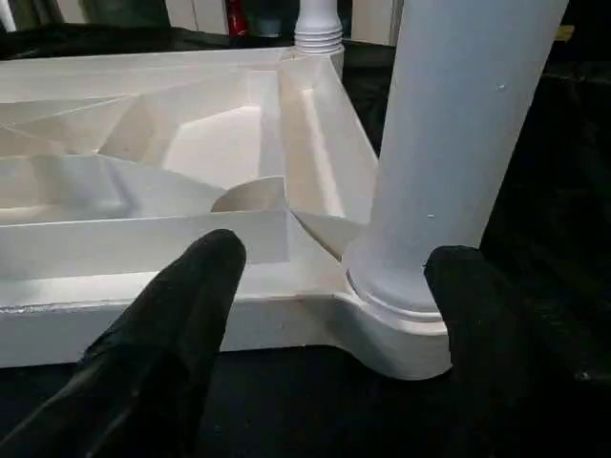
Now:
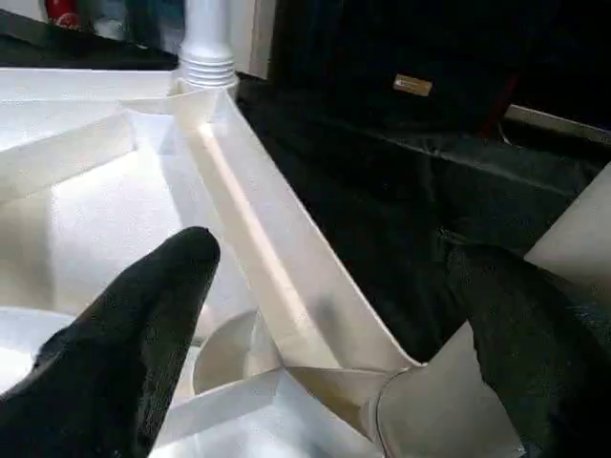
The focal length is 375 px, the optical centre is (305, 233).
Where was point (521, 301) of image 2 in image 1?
on the gripper
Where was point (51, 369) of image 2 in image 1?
on the gripper
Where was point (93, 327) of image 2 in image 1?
on the gripper
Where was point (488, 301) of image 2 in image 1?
on the gripper
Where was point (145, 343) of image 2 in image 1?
on the gripper
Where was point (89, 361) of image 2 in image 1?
on the gripper
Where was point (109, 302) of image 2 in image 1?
on the gripper
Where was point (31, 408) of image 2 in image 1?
on the gripper
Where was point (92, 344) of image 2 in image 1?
on the gripper
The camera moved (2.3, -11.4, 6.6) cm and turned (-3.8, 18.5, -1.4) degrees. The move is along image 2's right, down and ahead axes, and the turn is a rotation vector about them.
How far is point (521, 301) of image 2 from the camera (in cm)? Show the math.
Same point in image 1: it moves with the camera, so can't triangulate
Depth by eye ~ 7.3 cm
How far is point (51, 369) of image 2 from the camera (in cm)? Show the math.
Same point in image 1: it moves with the camera, so can't triangulate
Depth by eye ~ 5.2 cm
